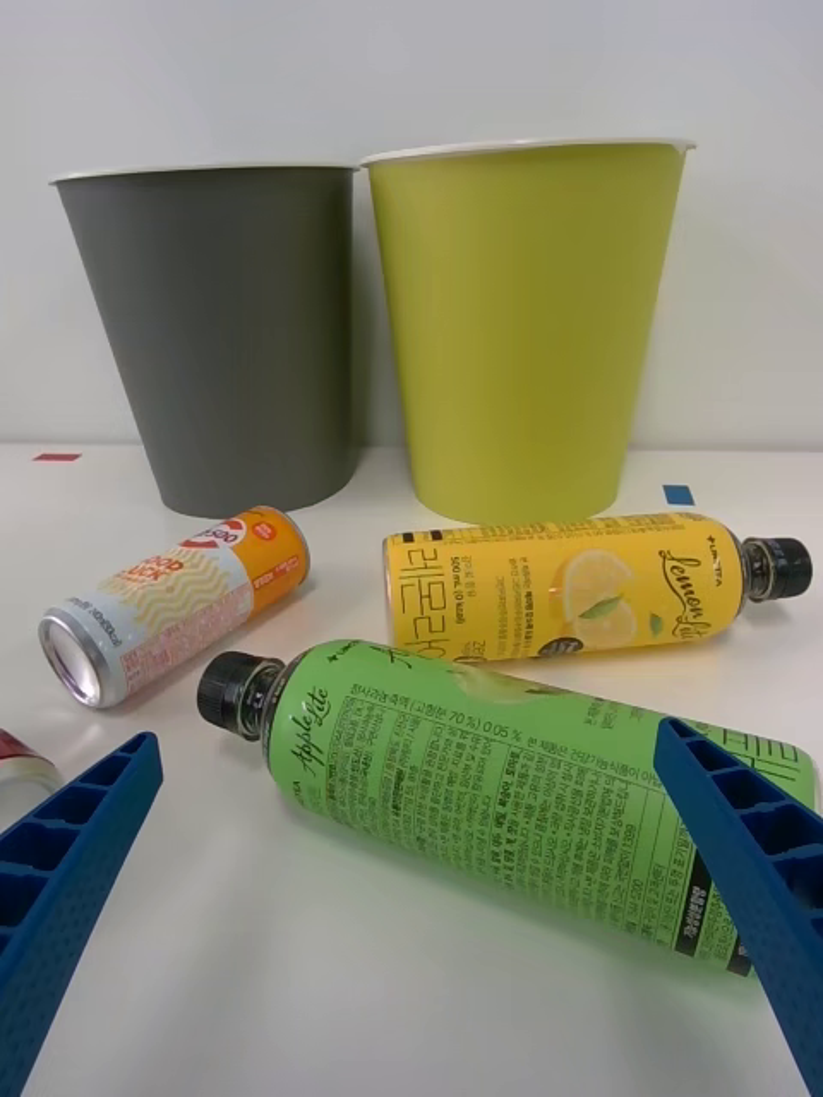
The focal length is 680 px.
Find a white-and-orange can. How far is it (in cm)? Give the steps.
Pixel: (172, 600)
Edge pixels: (55, 671), (304, 541)
Size in the image = √((304 − 55)² + (671 − 541)²) = 281 px
Physical size ≈ 13.9 cm
Depth = focal length × physical size / size in the image = 680 × 13.9 / 281 = 33.6 cm
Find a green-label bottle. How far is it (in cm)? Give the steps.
Pixel: (496, 772)
Edge pixels: (459, 874), (523, 680)
Size in the image = √((523 − 459)² + (874 − 680)²) = 204 px
Physical size ≈ 6.3 cm
Depth = focal length × physical size / size in the image = 680 × 6.3 / 204 = 21.0 cm
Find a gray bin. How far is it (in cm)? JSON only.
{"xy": [215, 336], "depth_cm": 43.2}
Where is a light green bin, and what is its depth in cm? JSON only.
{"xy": [525, 324], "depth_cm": 39.3}
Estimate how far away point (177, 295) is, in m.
0.416
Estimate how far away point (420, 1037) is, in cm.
18.3
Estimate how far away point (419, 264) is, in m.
0.399
